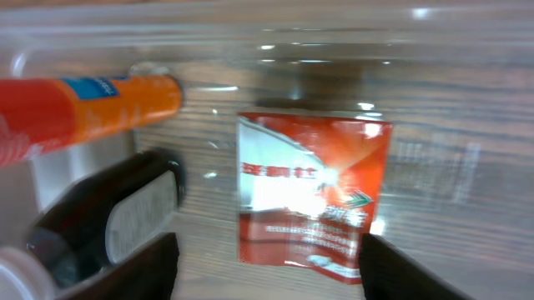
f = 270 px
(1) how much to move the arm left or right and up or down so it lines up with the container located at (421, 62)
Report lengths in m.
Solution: 0.080 to the right / 0.055 up
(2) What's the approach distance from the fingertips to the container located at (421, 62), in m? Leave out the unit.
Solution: 0.072
